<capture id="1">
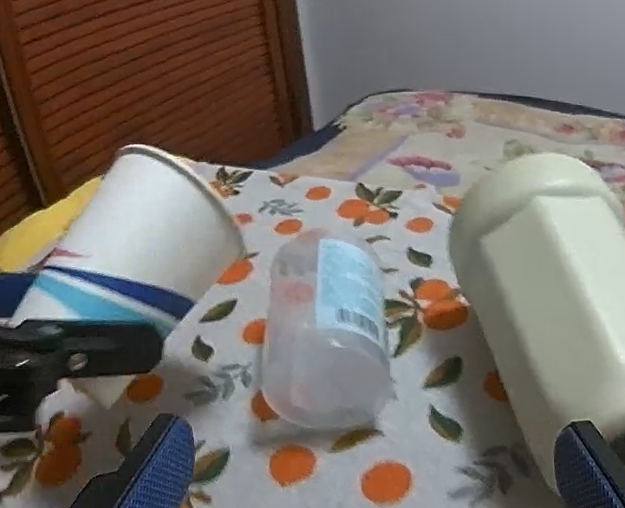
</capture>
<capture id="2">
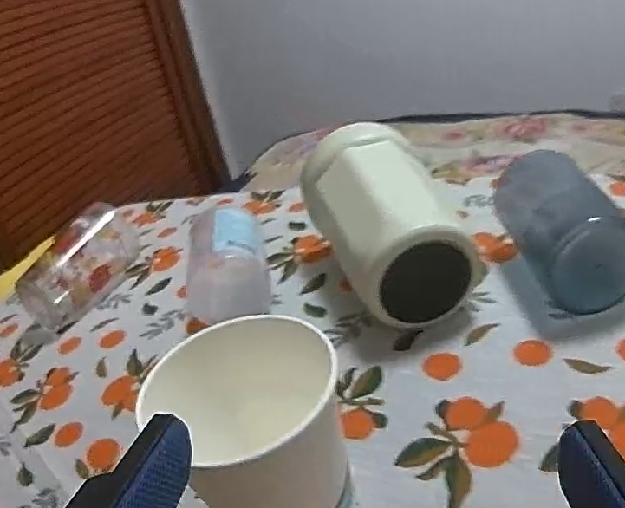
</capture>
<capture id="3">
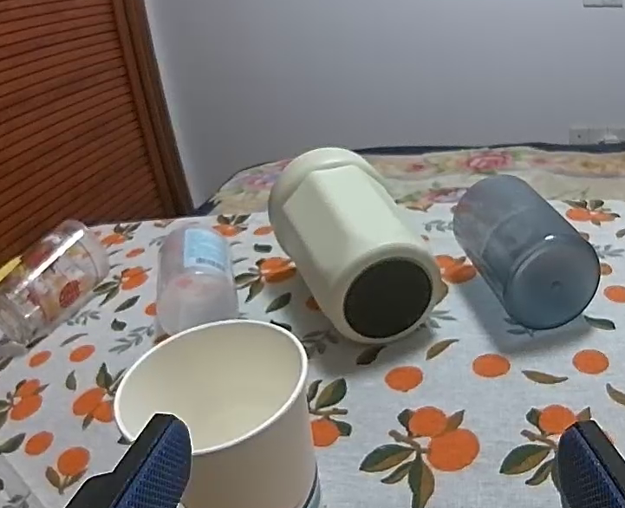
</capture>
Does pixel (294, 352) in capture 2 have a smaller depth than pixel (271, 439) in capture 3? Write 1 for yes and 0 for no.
0
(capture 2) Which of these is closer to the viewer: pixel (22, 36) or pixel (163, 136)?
pixel (22, 36)
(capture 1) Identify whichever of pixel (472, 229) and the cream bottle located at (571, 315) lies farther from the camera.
pixel (472, 229)
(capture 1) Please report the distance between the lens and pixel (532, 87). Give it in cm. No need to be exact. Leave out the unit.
192
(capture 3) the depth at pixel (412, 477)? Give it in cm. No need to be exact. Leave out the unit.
22
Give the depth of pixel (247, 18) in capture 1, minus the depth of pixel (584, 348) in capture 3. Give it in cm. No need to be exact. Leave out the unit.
88
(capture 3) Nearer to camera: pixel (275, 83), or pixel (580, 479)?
pixel (580, 479)
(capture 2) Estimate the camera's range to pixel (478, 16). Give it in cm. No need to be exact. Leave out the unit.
191
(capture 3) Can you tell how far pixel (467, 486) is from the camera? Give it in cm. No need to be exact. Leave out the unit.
21
